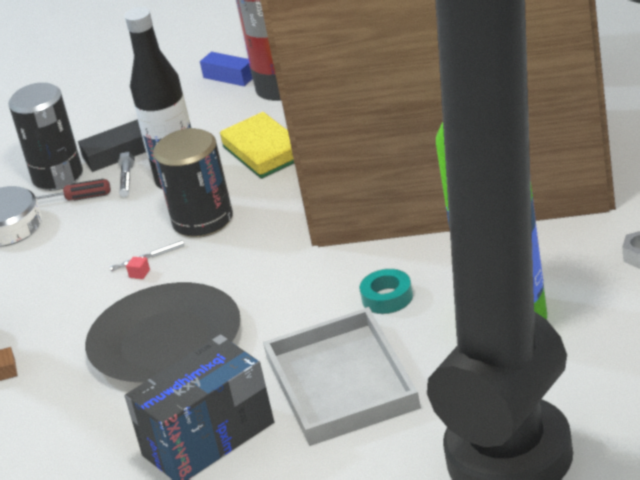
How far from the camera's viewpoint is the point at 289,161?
2.364 m

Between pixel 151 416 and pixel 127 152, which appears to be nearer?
pixel 151 416

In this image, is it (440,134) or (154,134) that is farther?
(154,134)

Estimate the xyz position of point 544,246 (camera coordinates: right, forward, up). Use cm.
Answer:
(24.8, 214.8, -0.7)

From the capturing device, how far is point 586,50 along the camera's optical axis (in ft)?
6.754

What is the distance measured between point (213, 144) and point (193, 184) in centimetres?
5.1

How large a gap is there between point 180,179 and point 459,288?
0.581 meters

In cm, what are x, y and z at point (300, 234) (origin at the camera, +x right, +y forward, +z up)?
(-2.3, 224.6, 0.6)

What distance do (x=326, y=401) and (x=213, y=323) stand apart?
195 mm

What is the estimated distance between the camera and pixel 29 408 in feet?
6.787

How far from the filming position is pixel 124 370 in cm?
207.5

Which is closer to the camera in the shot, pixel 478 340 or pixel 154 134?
pixel 478 340

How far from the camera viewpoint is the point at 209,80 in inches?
101.07

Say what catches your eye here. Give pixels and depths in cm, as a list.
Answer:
- can (45, 136): 236.1 cm
- screwdriver (83, 190): 237.1 cm

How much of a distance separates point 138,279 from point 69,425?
0.818ft

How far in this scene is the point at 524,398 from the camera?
5.813ft

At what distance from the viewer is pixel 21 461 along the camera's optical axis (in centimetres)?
200.0

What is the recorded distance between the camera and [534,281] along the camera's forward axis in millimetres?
1994
